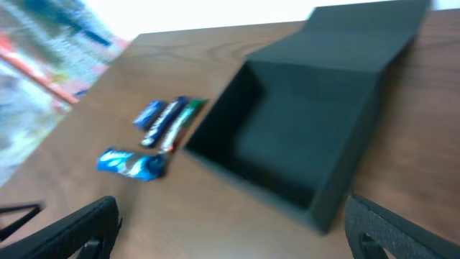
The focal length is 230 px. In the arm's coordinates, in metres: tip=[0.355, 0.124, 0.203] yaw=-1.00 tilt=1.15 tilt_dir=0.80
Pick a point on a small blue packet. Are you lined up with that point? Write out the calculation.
Small blue packet: pixel (141, 166)
Spot straight below the gripper: below the picture
Offset right in the picture ~ -0.257 m
Offset up in the picture ~ 0.166 m
Picture right, in the arm's axes = (cos(yaw), sin(yaw)) = (cos(-1.00), sin(-1.00)) = (0.540, -0.841)
Picture up, in the arm's axes = (-sin(yaw), cos(yaw)) = (0.841, 0.540)
Move = offset right * picture right + offset up * picture up = -0.257 * (0.540, -0.841) + 0.166 * (0.841, 0.540) = (0.001, 0.306) m
New position = tip + move = (0.355, 0.124) + (0.001, 0.306) = (0.356, 0.430) m
Length of the move = sqrt(0.001**2 + 0.306**2) = 0.306 m
Lined up (within 0.02 m)? 0.306 >= 0.02, so no
